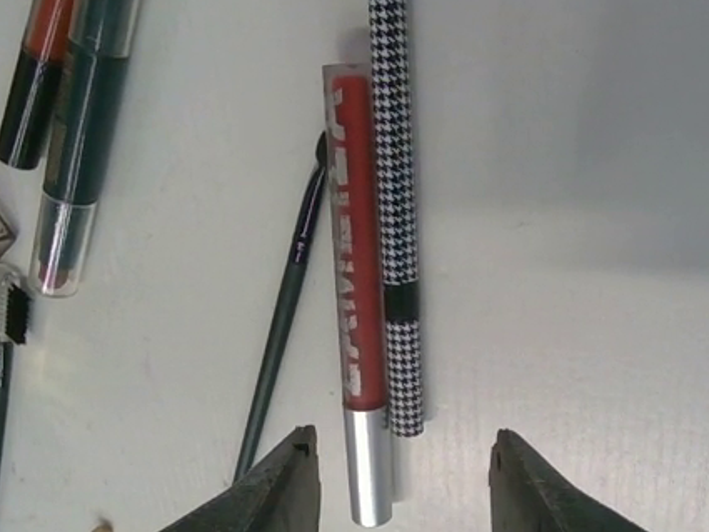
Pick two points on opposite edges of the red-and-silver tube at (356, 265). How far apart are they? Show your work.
True size ≈ 13.1 cm
Opposite edges: (344, 65), (372, 526)
Apparent size = √((372 - 344)² + (526 - 65)²) = 462 px
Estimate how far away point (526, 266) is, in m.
0.19
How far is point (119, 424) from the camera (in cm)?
27.0
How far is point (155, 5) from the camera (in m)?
0.20
